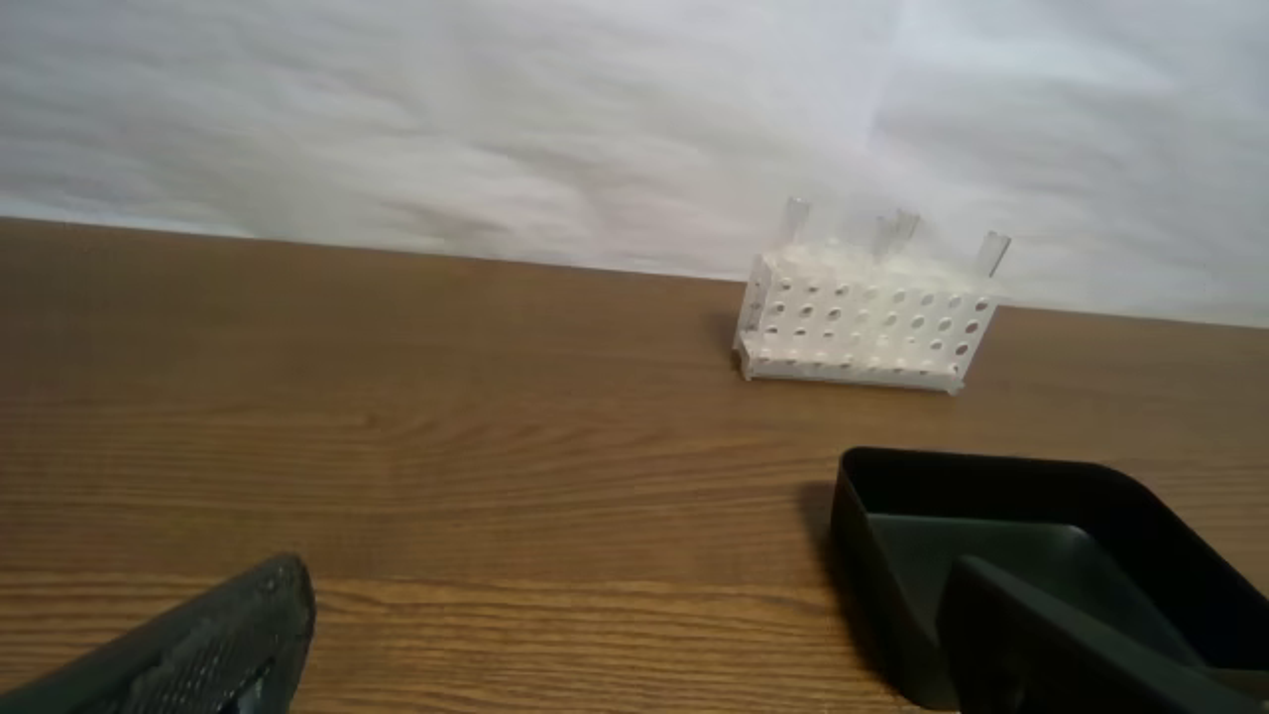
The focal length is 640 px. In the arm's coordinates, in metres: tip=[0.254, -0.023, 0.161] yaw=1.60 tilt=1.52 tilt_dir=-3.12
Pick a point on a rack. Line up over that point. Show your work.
Rack: at (867, 320)
Where the gripper would land: below the picture
Offset right in the picture ~ 0.187 m
Offset up in the picture ~ 0.368 m
Picture right, in the arm's axes = (cos(yaw), sin(yaw)) = (cos(1.60), sin(1.60)) = (-0.029, 1.000)
Picture up, in the arm's axes = (-sin(yaw), cos(yaw)) = (-1.000, -0.029)
Move = offset right * picture right + offset up * picture up = 0.187 * (-0.029, 1.000) + 0.368 * (-1.000, -0.029) = (-0.373, 0.176) m
Target = tip + move = (0.254, -0.023) + (-0.373, 0.176) = (-0.119, 0.153) m
Distance to move = sqrt((-0.373)**2 + 0.176**2) = 0.412 m
Lined up before moving (within 0.02 m)? 0.412 >= 0.02, so no
